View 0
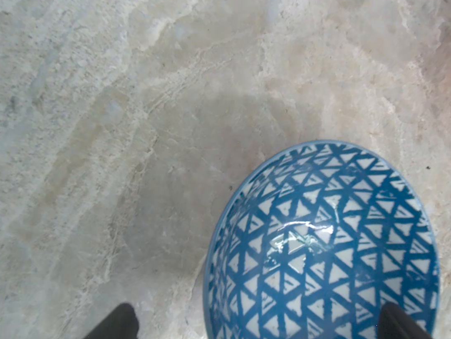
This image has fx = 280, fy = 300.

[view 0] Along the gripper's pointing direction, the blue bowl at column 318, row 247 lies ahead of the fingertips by 7 centimeters.
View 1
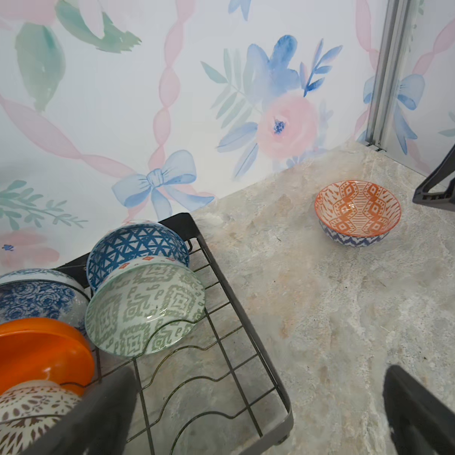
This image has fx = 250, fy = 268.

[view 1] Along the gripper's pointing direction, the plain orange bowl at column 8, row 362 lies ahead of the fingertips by 11 centimeters.
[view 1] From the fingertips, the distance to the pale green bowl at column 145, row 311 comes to 27 centimeters.
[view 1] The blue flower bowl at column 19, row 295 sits 36 centimeters from the gripper's fingertips.
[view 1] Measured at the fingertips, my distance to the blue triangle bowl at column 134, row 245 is 26 centimeters.
